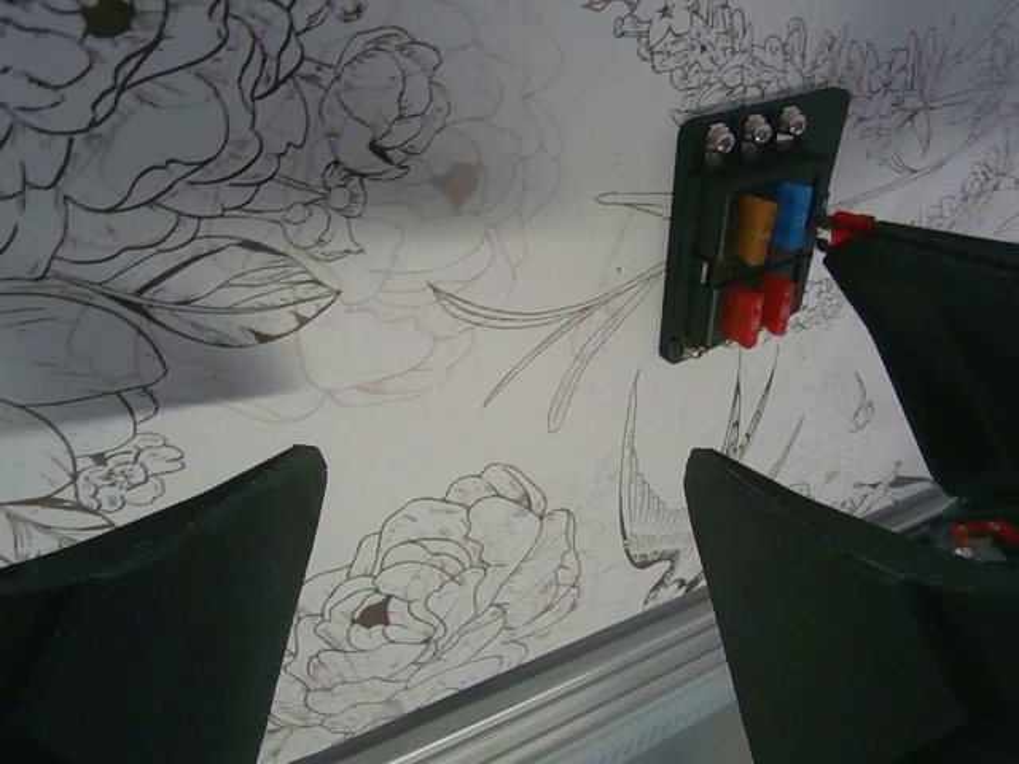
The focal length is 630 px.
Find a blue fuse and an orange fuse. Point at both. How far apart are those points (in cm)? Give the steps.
Blue fuse: at (793, 194), depth ≈ 18.4 cm
Orange fuse: at (758, 214), depth ≈ 18.4 cm
Gap across the image ≈ 1.2 cm
Depth gap = 18.4 - 18.4 = 0.0 cm
Straight-line distance = √(gap across the image² + depth gap²) = √(1.2² + 0.0²) = 1.2 cm
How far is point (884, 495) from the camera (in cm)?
42.9
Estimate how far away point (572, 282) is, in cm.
19.3
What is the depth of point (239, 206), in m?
0.14
